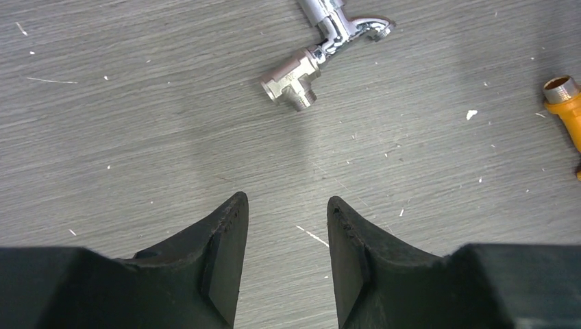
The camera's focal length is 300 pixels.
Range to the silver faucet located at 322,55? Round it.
22 cm
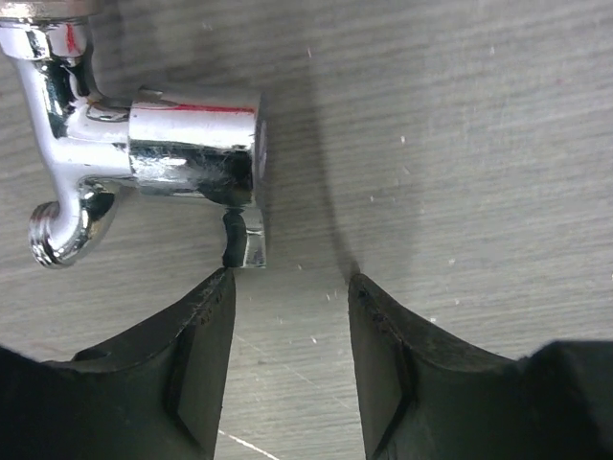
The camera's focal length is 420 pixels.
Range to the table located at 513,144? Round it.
13 cm
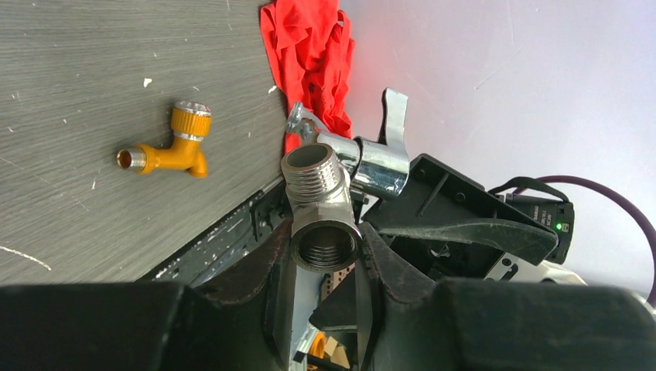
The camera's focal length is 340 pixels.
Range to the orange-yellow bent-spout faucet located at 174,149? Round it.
34 cm
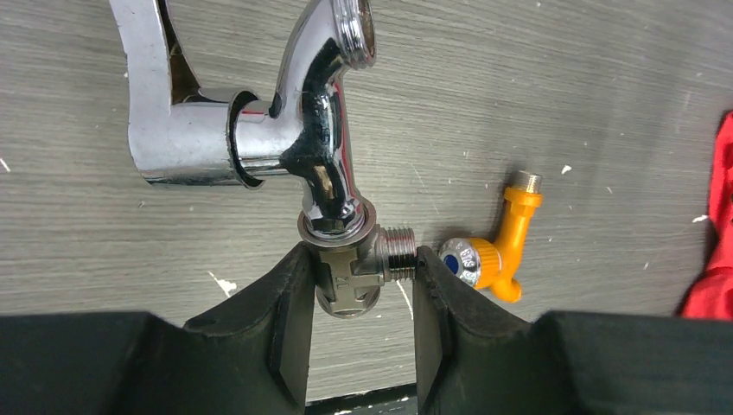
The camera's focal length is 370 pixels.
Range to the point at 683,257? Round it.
42 cm
